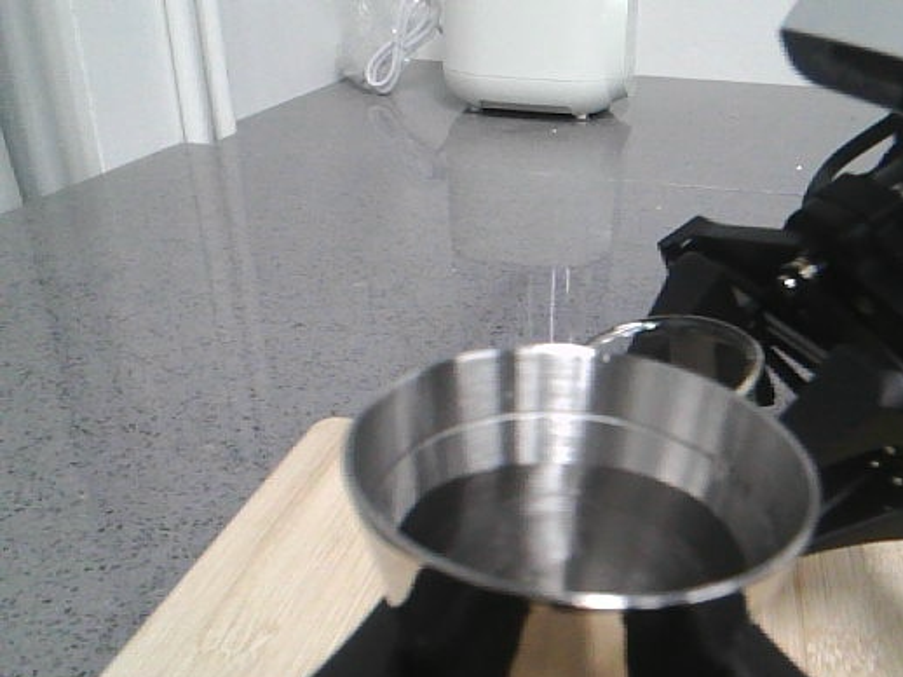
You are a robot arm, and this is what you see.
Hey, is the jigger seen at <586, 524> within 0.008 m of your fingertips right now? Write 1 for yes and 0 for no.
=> 0
